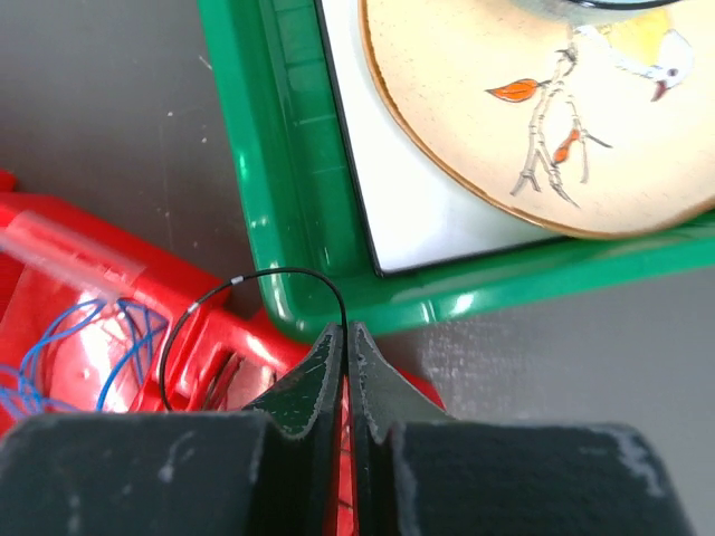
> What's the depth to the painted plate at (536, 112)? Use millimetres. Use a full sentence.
Seen from the camera, the painted plate at (536, 112) lies at a depth of 196 mm.
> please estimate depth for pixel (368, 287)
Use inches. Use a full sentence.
In this image, the depth of pixel (368, 287) is roughly 8 in.
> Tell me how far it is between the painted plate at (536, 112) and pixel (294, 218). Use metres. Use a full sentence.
A string stretched from the painted plate at (536, 112) to pixel (294, 218) would measure 0.12 m.
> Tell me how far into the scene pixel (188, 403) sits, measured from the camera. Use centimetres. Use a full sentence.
From where the picture was taken, pixel (188, 403) is about 15 cm away.
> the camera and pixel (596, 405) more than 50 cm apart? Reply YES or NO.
NO
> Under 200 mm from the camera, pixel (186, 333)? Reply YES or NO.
YES
